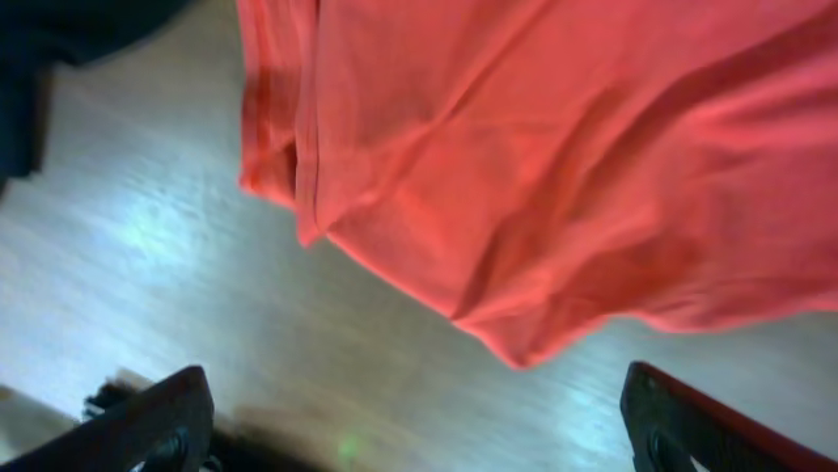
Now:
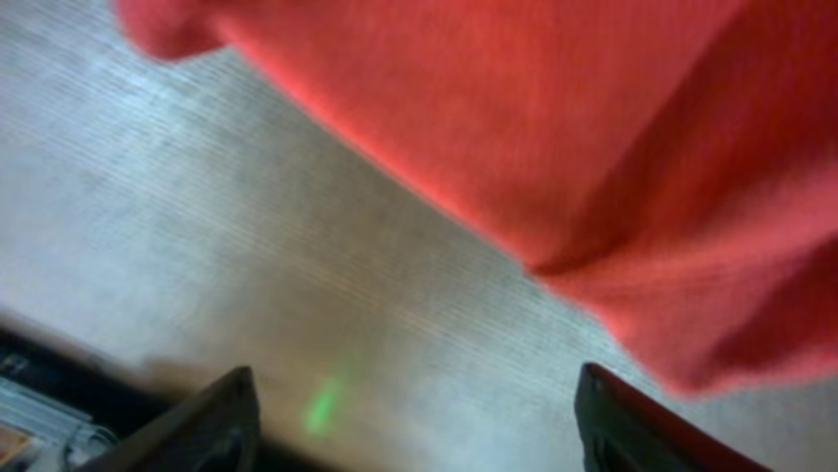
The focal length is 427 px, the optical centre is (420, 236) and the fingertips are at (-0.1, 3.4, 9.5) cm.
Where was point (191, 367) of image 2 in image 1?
[269, 410]
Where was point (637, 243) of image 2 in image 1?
[483, 300]
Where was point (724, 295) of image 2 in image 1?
[522, 321]
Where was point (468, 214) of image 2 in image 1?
[421, 296]
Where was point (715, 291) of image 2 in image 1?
[517, 318]
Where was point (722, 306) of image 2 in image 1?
[523, 326]
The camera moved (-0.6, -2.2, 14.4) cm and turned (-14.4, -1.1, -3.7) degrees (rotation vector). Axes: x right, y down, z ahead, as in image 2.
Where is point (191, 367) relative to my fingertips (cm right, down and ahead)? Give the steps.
Same point in image 1: (269, 410)
Lens distortion: small
Corrected for the turn = (269, 410) rotated by (14.4, 1.1, 3.7) degrees = (280, 285)
Disparity in x = 280 − 191 = 89 px
Pixels from centre = 280 − 420 = -140 px
Depth = (focal length × move right − pixels from centre × move ahead) / disparity = (427 × (-0.6) − (-140) × 14.4) / 89 = (-256.2 − (-2016)) / 89 = 1759.8 / 89 = 19.8 cm
Right of the camera = (x − centre x) × depth / focal length = (191 − 420) × 19.8 / 427 = -10.6 cm
Down from the camera = (y − centre y) × depth / focal length = (367 − 236) × 19.8 / 427 = 6.1 cm
Offset = (right, down, depth) − fingertips = (-10.6, 6.1, 19.8) − (-0.1, 3.4, 9.5) = (-10.5, 2.7, 10.3) cm
Would closing now pinch that exact spot? no
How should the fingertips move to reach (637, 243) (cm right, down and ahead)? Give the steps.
Same point in image 1: (483, 300)
Lens distortion: small
Corrected for the turn = (483, 300) rotated by (14.4, 1.1, 3.7) degrees = (490, 196)
Disparity in x = 490 − 637 = -147 px
Pixels from centre = 490 − 420 = 70 px
Depth = (focal length × move right − pixels from centre × move ahead) / disparity = (427 × (-0.6) − 70 × 14.4) / (-147) = (-256.2 − 1008) / (-147) = -1264.2 / (-147) = 8.6 cm
Right of the camera = (x − centre x) × depth / focal length = (637 − 420) × 8.6 / 427 = 4.4 cm
Down from the camera = (y − centre y) × depth / focal length = (243 − 236) × 8.6 / 427 = 0.1 cm
Offset = (right, down, depth) − fingertips = (4.4, 0.1, 8.6) − (-0.1, 3.4, 9.5) = (4.5, -3.3, -0.9) cm
Would closing now pinch that exact spot? no
